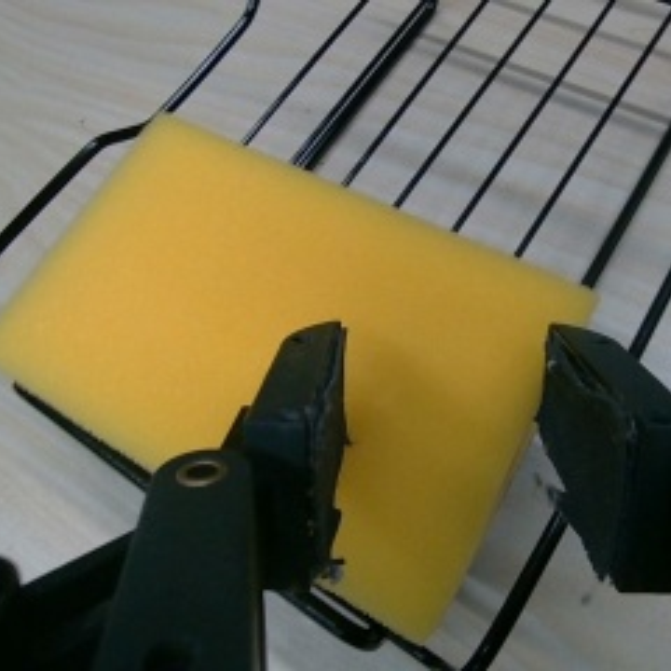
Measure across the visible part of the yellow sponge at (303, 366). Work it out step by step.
Actual span ≈ 11.0 cm
Opposite edges: (59, 244), (509, 469)
Span in pixels = √((509 - 59)² + (469 - 244)²) = 503 px
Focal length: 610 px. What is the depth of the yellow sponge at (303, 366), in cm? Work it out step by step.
Distance = focal length · actual span / span in pixels = 610 · 11.0 / 503 = 13.3 cm
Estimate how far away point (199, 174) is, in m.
0.148
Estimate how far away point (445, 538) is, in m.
0.117
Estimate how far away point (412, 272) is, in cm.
13.6
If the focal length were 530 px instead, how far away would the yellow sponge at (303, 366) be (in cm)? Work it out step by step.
Distance = focal length · actual span / span in pixels = 530 · 11.0 / 503 = 11.6 cm
